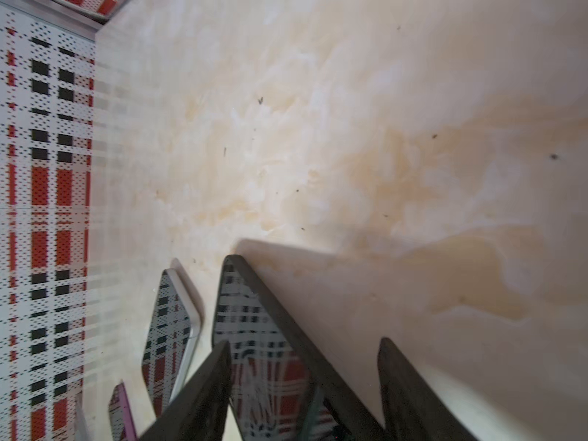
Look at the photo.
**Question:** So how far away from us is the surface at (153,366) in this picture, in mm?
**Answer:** 265 mm

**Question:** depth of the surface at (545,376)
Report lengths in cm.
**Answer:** 7.6 cm

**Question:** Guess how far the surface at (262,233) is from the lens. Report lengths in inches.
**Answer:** 6.3 in

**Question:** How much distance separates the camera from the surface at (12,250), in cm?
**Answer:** 46.7 cm

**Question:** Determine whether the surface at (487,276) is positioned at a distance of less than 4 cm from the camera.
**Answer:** No

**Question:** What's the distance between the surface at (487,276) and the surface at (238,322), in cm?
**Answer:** 13.0 cm

